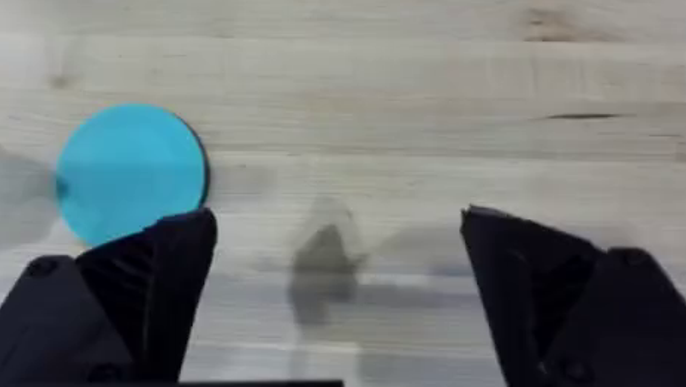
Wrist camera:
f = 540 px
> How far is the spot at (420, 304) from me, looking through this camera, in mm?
394 mm.
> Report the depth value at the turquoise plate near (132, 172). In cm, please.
40.8 cm.
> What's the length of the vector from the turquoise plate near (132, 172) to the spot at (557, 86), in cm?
32.7 cm.
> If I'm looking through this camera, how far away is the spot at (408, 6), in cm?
41.9 cm.
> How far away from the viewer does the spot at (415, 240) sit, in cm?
39.9 cm.
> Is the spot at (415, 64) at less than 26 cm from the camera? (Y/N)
N.
